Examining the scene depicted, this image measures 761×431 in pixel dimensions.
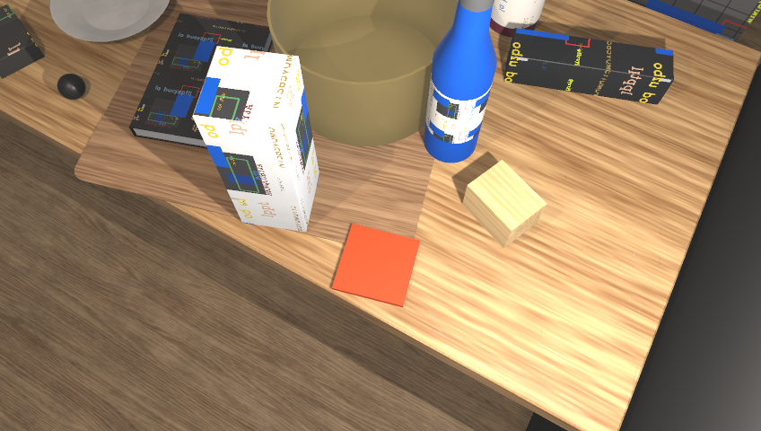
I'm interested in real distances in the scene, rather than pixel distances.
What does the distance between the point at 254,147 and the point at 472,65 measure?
0.206 m

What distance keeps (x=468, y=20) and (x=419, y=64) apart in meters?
0.234

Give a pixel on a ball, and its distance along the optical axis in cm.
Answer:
(71, 86), 70.6 cm

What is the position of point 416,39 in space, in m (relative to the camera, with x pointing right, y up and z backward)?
(0.045, 0.217, -0.763)

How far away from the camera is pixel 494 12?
75.4 centimetres

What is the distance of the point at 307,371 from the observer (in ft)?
3.957

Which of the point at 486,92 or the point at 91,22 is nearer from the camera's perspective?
the point at 486,92

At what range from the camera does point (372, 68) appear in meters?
0.743

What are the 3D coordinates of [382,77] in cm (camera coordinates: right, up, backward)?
(0.3, 16.4, -73.7)

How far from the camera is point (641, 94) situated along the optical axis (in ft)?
2.347

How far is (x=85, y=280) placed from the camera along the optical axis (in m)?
1.287

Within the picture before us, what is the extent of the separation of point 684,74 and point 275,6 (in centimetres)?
48.9

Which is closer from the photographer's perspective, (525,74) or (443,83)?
(443,83)

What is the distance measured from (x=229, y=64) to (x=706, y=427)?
1.452 feet

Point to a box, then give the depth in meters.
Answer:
(260,136), 0.493 meters

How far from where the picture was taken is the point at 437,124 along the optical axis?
636 millimetres

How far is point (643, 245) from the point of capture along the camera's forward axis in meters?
0.648

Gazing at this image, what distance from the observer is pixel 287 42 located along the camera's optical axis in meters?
0.722

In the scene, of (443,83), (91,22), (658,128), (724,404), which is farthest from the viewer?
(91,22)
